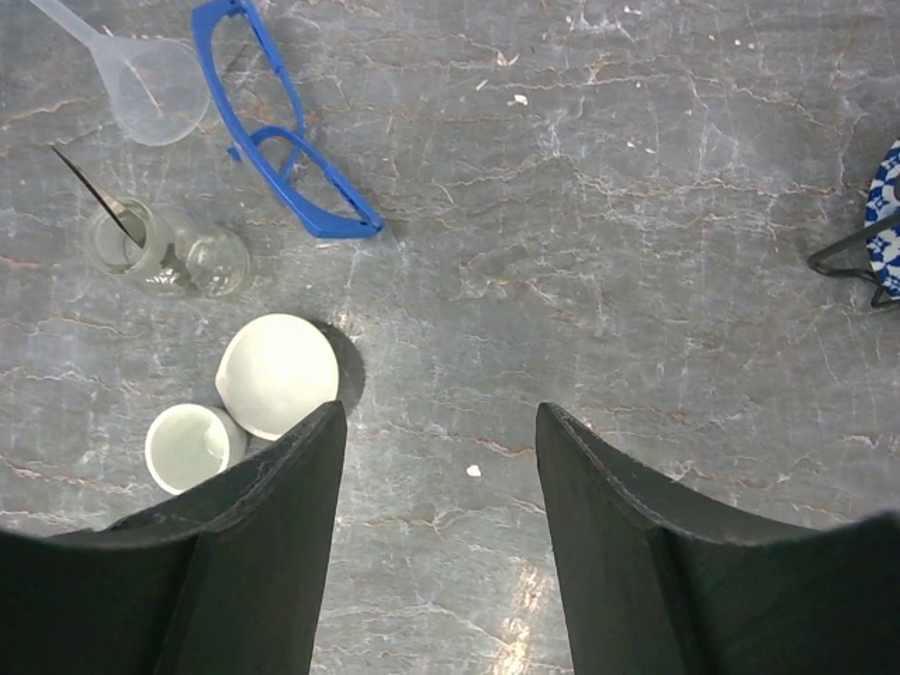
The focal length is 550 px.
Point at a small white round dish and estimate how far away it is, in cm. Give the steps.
Position in the image: (279, 373)
Edges: (225, 407), (324, 337)
Span in pixels = sqrt((324 - 225)^2 + (407 - 337)^2) = 121 px
True span ≈ 6.5 cm
Depth = focal length * true span / span in pixels = 550 * 6.5 / 121 = 29.5 cm
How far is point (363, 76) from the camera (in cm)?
31.0
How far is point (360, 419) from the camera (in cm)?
30.1
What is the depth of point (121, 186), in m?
0.323
